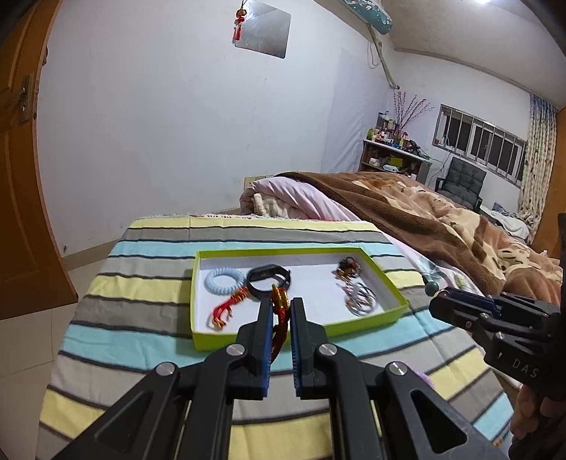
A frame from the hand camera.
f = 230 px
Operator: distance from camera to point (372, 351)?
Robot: 237 mm.
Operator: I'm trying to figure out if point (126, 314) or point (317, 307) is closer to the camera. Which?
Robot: Point (126, 314).
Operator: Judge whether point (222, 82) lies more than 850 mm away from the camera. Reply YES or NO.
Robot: YES.
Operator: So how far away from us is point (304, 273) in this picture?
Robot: 358 mm.
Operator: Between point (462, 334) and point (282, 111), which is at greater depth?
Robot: Point (282, 111).
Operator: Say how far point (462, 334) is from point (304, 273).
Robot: 298 mm.
